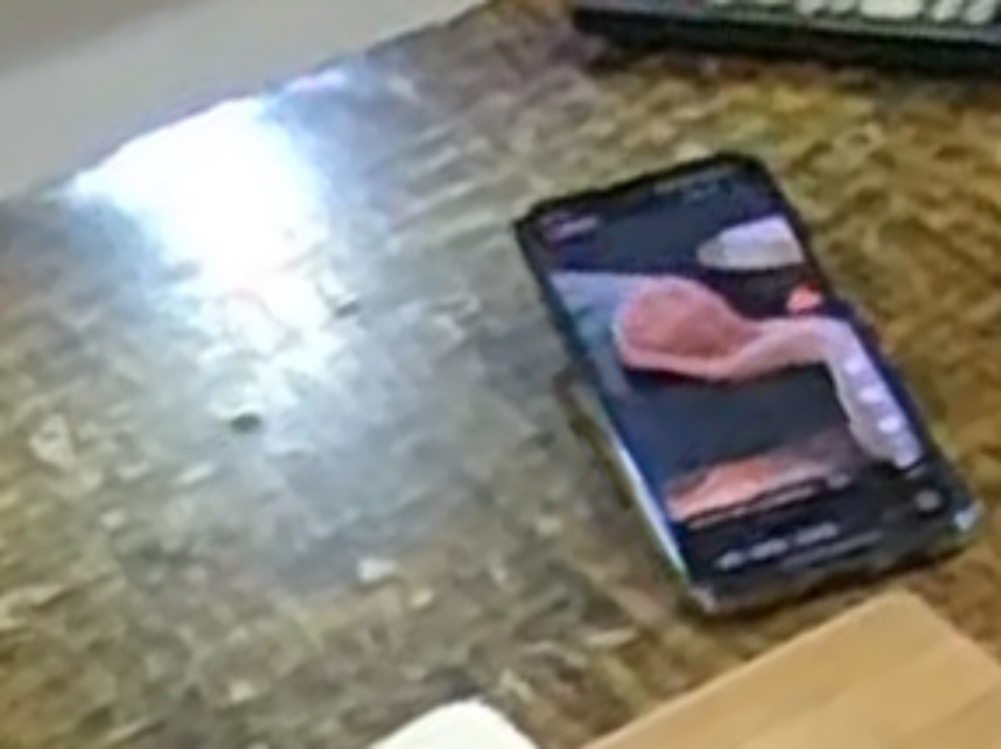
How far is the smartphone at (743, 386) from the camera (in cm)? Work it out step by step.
Edge pixels: (637, 175), (845, 585)
Physical size across the view ≈ 12.4 cm
Apparent size = √((845 - 637)² + (585 - 175)²) = 460 px
Focal length ≈ 2760 px
Depth = focal length · physical size / apparent size = 2760 · 12.4 / 460 = 74.4 cm
